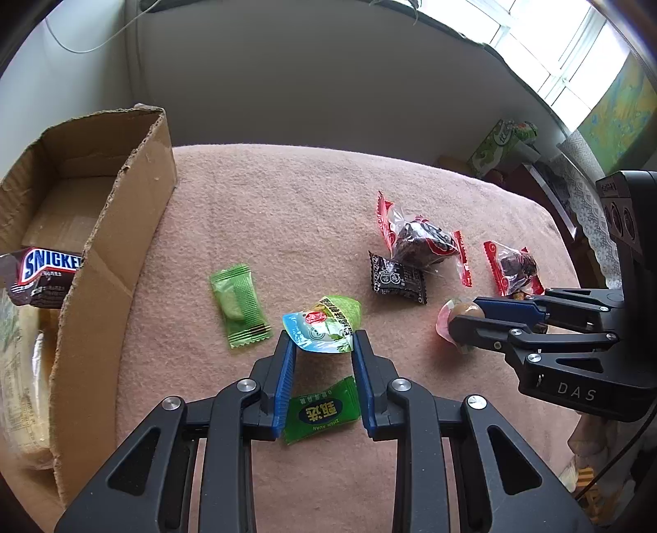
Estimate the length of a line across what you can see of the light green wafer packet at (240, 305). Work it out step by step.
Physical span ≈ 2.2 cm
Edges: (220, 312), (258, 300)
Span in pixels = √((258 - 220)² + (312 - 300)²) = 40 px
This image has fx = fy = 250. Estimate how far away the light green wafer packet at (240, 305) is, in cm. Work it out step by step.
Depth = focal length × physical span / span in pixels = 250 × 2.2 / 40 = 13.8 cm
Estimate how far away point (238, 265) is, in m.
0.14
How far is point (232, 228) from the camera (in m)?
0.16
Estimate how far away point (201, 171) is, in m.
0.17
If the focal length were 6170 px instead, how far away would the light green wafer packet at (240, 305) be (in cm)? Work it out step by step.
Depth = focal length × physical span / span in pixels = 6170 × 2.2 / 40 = 339.4 cm
